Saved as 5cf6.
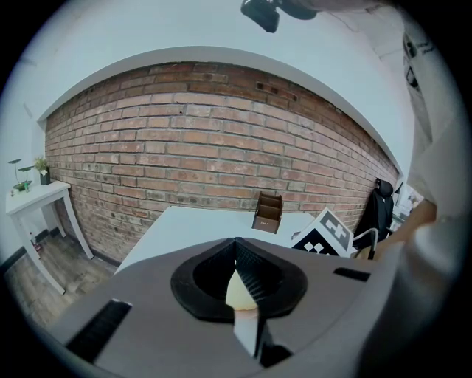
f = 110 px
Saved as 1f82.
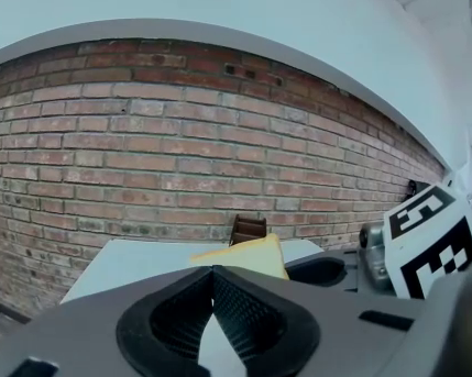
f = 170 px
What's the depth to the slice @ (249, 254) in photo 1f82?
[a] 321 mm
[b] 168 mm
[b]
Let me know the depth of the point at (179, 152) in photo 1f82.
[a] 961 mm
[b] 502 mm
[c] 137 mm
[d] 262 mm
[b]
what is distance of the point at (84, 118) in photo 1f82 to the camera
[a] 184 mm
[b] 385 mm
[b]
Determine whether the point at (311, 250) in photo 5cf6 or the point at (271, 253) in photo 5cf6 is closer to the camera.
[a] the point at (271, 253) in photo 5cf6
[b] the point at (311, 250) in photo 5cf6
[a]
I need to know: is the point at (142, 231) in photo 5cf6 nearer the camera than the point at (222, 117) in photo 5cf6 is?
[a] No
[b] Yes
[a]
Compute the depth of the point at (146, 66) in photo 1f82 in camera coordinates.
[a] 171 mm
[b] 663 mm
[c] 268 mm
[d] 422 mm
[d]
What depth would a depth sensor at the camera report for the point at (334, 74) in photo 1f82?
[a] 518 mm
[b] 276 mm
[a]
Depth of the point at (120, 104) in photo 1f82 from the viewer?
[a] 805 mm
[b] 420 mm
[b]
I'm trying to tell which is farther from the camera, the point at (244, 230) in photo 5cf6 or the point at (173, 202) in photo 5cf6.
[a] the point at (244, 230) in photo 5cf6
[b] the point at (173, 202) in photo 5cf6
[b]
